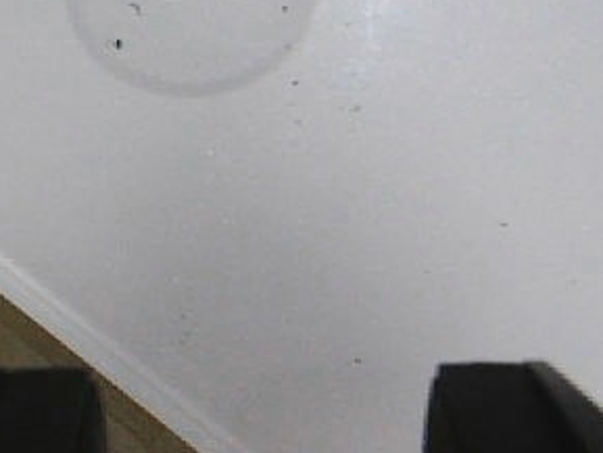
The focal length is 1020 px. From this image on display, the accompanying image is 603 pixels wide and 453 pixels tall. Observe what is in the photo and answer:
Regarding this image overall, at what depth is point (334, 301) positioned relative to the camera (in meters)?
0.340

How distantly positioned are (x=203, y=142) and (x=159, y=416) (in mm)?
94

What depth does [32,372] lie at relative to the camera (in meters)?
0.108

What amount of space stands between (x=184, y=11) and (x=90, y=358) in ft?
0.425

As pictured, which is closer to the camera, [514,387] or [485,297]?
[514,387]

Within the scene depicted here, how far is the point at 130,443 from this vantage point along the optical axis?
1.084 metres

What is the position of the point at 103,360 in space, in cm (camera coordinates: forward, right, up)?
(33.0, -6.4, -4.3)

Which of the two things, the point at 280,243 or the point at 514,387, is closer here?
the point at 514,387

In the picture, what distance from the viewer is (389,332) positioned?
338 millimetres

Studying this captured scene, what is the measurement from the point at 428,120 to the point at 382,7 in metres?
0.047

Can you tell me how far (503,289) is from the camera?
34.5 centimetres

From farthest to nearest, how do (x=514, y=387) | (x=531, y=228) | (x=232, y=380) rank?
(x=531, y=228) → (x=232, y=380) → (x=514, y=387)

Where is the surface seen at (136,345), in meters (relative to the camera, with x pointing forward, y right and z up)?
(0.332, -0.053, -0.038)

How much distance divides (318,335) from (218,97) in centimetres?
9.1

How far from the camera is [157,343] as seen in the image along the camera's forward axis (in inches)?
13.09

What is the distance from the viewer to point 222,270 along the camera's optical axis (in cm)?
34.1

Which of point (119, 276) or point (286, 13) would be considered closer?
point (119, 276)

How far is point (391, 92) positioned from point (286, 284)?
8.0 cm

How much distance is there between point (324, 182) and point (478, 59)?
7.4 centimetres

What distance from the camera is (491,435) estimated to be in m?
0.104

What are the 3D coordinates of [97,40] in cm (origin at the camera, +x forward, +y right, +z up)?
(36.4, -7.4, 6.7)

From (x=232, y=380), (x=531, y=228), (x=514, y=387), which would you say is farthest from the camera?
(x=531, y=228)

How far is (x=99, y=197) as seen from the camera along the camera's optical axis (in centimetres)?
34.6
